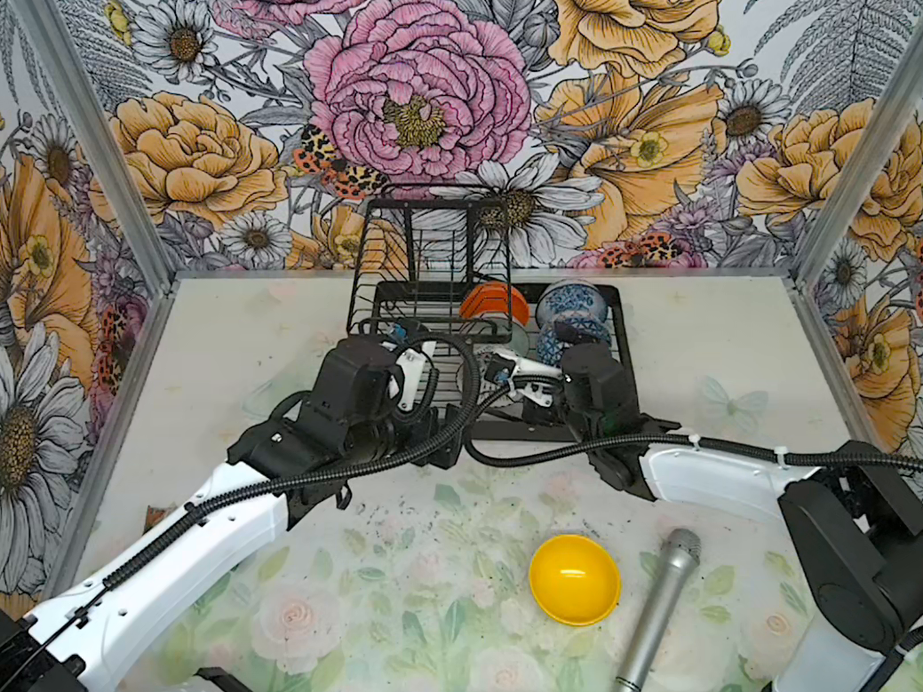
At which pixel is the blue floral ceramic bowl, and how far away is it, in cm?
(568, 295), 113.1 cm
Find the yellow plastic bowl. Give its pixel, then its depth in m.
(573, 580), 0.865 m
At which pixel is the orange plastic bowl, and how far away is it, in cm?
(514, 302), 108.8 cm
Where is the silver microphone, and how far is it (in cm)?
(681, 550), 86.5 cm
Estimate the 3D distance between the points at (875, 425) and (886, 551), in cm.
68.6
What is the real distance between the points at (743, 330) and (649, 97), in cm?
43.5
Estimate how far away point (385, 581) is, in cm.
88.3
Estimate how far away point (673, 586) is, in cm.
85.2
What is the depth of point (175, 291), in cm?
123.0
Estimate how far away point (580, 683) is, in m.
0.802
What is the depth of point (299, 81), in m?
0.990
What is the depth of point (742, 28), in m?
0.937
